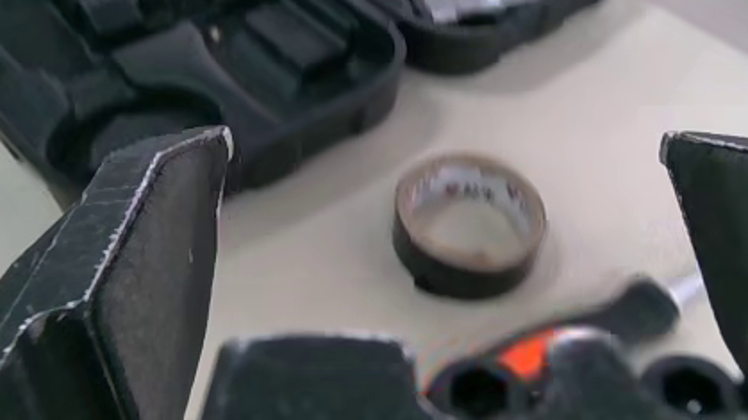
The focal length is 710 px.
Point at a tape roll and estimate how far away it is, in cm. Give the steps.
Pixel: (468, 218)
Edge pixels: (395, 222), (547, 230)
Apparent size = sqrt((547 - 395)**2 + (230 - 222)**2) = 152 px
Actual size ~ 4.8 cm
Depth = focal length * actual size / apparent size = 710 * 4.8 / 152 = 22.4 cm
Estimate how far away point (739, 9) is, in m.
0.372
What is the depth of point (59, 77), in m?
0.267
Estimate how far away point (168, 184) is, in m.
0.078
